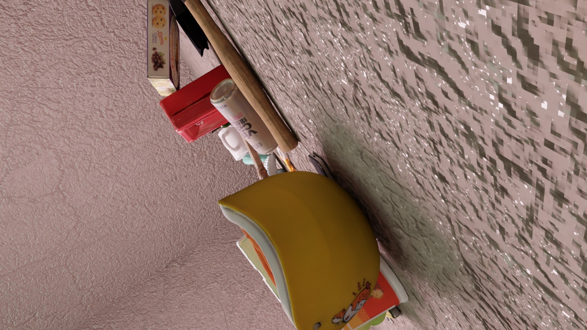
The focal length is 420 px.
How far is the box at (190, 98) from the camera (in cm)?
87.8
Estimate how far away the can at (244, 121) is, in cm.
69.1
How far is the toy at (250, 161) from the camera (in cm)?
119.3
